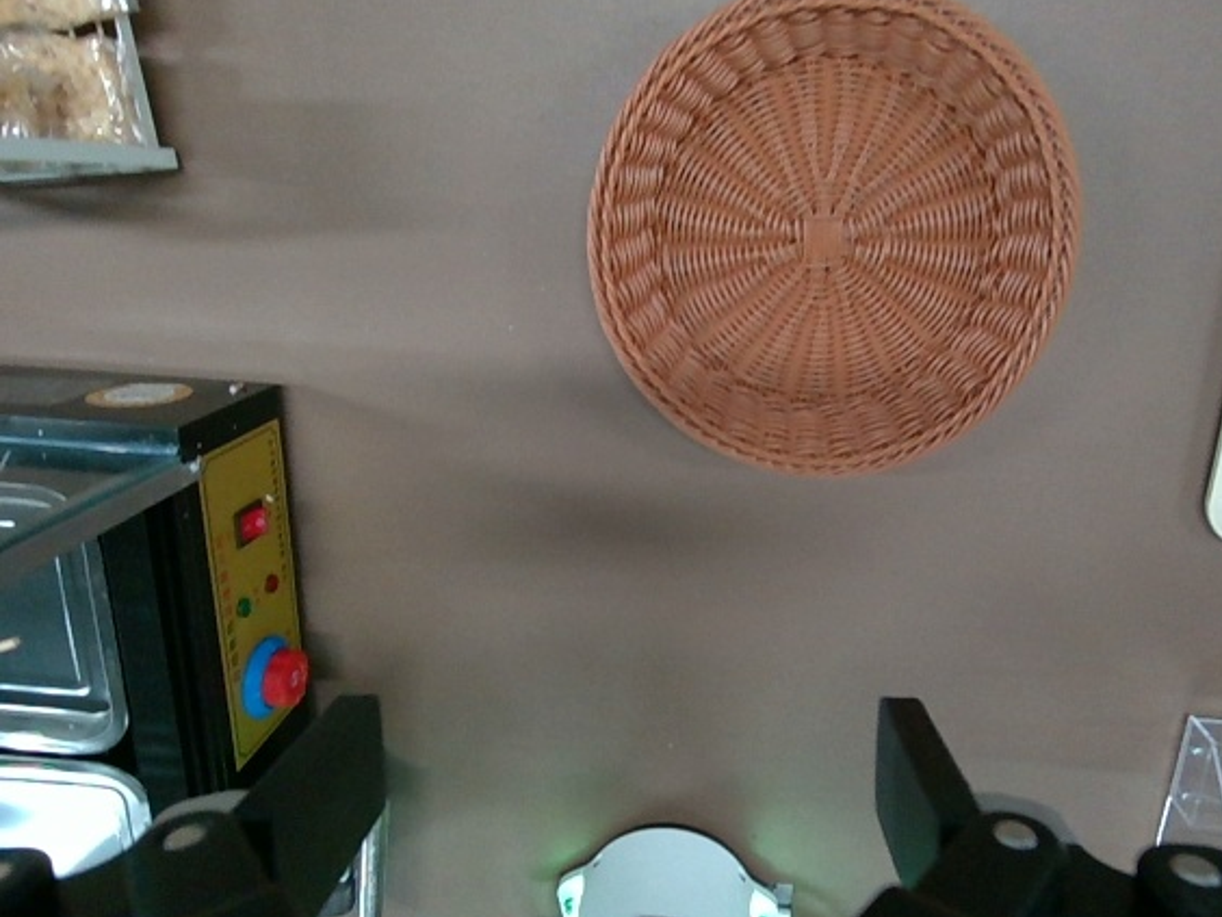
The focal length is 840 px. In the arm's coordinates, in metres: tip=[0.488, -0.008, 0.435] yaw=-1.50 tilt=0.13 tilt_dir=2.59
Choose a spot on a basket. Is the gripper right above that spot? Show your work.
Basket: at (837, 224)
Spot straight below the gripper: (723, 350)
Gap right in the picture ≈ 0.074 m
Gap up in the picture ≈ 0.082 m
Picture right, in the arm's axes = (cos(yaw), sin(yaw)) = (cos(-1.50), sin(-1.50)) = (0.071, -0.997)
Picture up, in the arm's axes = (-sin(yaw), cos(yaw)) = (0.997, 0.071)
Move = gap right * picture right + gap up * picture up = 0.074 * (0.071, -0.997) + 0.082 * (0.997, 0.071) = (0.087, -0.068) m
New position = tip + move = (0.488, -0.008) + (0.087, -0.068) = (0.575, -0.076) m
Length of the move = sqrt(0.087^2 + (-0.068)^2) = 0.110 m
Lined up (within 0.02 m)? 0.110 >= 0.02, so no
